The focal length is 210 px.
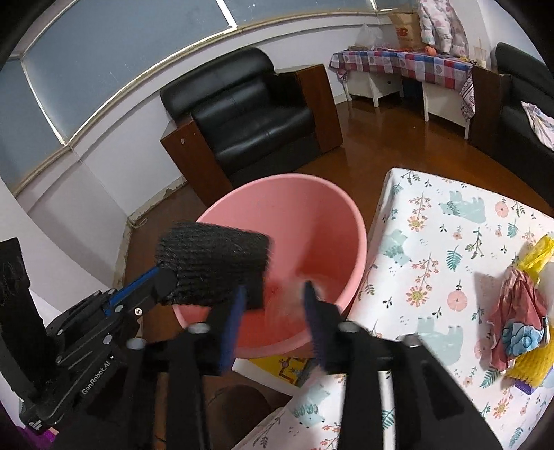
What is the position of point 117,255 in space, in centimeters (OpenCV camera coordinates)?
(-117.9, 15.3, 127.2)

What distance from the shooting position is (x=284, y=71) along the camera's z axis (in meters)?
0.950

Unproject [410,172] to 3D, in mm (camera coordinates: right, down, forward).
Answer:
(179, -82, 233)

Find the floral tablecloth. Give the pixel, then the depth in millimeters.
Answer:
[450, 242], 172 millimeters

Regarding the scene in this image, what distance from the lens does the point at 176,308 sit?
0.203 m

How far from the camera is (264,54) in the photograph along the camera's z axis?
3.671 feet

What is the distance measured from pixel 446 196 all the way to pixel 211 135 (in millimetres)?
1215

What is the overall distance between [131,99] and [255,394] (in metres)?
1.805

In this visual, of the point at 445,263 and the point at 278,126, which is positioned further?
the point at 278,126

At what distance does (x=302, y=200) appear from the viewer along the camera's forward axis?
0.277 meters

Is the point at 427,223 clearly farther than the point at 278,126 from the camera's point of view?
No

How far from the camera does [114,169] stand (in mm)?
1338

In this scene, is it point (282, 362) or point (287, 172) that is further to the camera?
point (287, 172)

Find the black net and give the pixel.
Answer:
[215,263]

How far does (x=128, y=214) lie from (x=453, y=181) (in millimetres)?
2149

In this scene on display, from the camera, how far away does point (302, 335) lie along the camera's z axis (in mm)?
144

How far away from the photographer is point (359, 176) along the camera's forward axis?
3.323ft

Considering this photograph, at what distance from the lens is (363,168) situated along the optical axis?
3.408 feet

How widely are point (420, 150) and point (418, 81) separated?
3.298 feet
